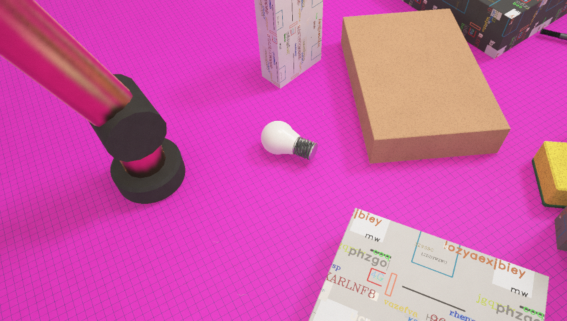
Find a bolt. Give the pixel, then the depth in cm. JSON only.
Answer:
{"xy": [553, 34], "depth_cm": 72.6}

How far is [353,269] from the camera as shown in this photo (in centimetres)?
45.5

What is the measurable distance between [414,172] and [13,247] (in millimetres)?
515

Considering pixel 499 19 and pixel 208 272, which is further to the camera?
pixel 499 19

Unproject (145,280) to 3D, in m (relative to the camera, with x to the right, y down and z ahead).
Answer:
(-0.159, 0.139, 0.512)

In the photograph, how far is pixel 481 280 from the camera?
17.43 inches

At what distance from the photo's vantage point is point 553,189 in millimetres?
525

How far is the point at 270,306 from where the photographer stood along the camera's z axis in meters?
0.488

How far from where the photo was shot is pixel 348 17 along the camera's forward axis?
0.711 m

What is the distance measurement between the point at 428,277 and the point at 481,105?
10.33 inches

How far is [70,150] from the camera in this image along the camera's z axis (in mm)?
635

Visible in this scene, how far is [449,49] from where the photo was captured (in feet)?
2.148

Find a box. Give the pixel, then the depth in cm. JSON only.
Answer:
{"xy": [419, 87], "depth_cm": 61.0}

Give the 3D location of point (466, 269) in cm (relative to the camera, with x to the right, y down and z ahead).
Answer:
(18.6, 11.0, 45.0)

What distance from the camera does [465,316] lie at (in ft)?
1.385

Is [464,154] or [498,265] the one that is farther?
[464,154]

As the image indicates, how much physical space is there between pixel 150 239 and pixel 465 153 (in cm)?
42.5

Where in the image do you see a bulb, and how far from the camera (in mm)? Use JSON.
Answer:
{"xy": [287, 141], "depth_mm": 582}

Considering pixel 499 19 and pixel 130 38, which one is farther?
pixel 130 38

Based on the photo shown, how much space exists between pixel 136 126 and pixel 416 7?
1.844ft
